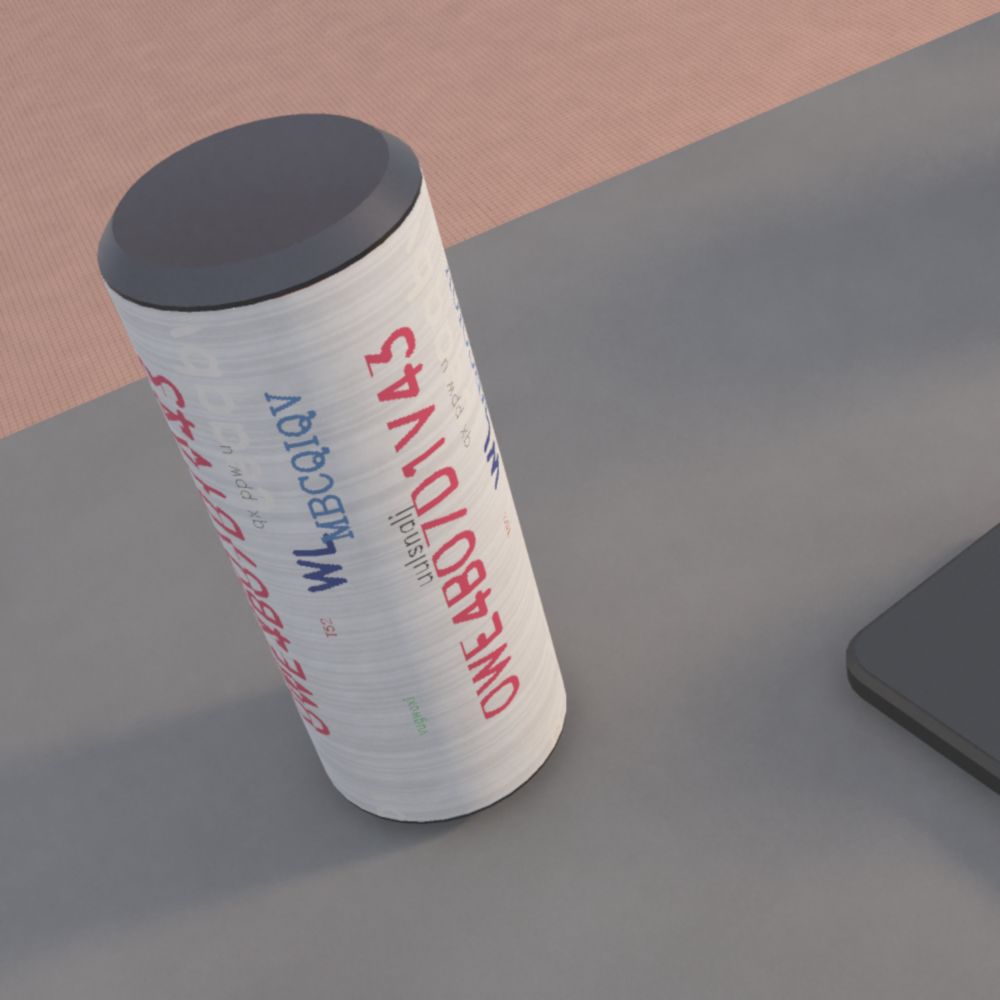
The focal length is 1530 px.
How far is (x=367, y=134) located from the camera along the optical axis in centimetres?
24.4

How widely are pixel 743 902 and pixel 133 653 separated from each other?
161 millimetres

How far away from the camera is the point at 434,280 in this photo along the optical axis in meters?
0.24

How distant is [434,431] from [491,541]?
0.03 m

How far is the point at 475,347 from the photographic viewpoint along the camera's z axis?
430 millimetres

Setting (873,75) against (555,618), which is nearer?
(555,618)

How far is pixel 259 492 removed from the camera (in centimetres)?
24.8

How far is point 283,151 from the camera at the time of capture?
24.5 cm

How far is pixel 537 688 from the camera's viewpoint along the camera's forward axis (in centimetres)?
29.9

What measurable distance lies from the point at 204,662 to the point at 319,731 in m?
0.07

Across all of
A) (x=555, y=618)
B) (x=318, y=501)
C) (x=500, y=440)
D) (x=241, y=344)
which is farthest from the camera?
(x=500, y=440)

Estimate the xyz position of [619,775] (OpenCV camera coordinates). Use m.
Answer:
(0.024, 0.055, 0.307)

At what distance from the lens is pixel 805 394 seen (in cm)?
38.4

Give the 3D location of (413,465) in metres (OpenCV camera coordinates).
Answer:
(-0.014, -0.006, 0.249)

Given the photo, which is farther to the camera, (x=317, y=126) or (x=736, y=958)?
(x=736, y=958)

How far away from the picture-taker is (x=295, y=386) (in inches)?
9.14

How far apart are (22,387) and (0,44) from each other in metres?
1.38
